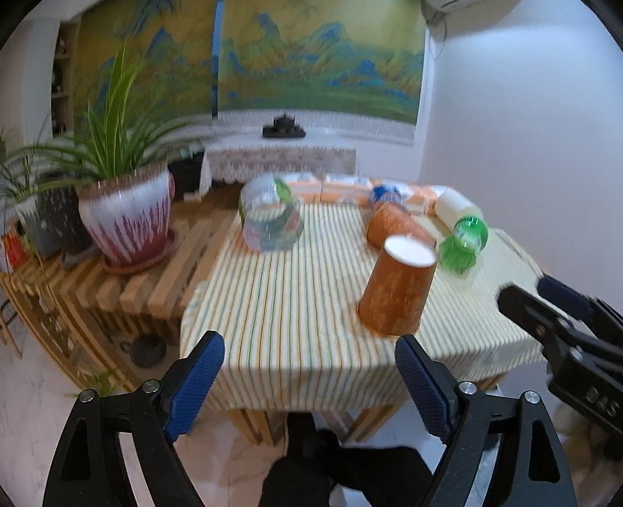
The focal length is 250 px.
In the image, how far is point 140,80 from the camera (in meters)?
1.245

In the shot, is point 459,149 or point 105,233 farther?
point 459,149

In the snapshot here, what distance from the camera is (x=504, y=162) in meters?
0.930

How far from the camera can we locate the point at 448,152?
1.439 m

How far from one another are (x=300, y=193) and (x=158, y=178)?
0.281 metres

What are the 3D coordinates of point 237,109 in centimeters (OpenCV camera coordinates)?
(-52.9, -104.1, 153.8)

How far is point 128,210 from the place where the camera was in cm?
26.0

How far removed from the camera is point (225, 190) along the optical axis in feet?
4.609

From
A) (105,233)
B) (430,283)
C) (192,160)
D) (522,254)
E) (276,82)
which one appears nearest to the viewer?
(430,283)

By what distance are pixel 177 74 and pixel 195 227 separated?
1687 mm

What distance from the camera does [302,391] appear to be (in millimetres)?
222

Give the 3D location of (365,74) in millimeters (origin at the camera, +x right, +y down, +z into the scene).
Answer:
(388, -1286, 1438)

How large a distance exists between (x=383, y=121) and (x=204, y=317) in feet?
6.153

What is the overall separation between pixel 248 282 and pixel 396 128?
6.064ft

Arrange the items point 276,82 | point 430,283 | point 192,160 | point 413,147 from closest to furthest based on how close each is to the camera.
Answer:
point 430,283
point 192,160
point 276,82
point 413,147

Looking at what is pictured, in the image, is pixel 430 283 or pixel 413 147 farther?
pixel 413 147

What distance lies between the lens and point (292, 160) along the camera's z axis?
1111mm

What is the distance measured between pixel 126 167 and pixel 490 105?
1564 mm

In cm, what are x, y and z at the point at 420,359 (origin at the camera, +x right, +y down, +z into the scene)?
(4.4, 4.2, 8.9)

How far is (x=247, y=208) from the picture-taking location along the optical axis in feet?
1.042

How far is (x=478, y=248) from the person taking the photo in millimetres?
324

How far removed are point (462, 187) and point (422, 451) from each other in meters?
1.435

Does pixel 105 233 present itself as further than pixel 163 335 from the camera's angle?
No
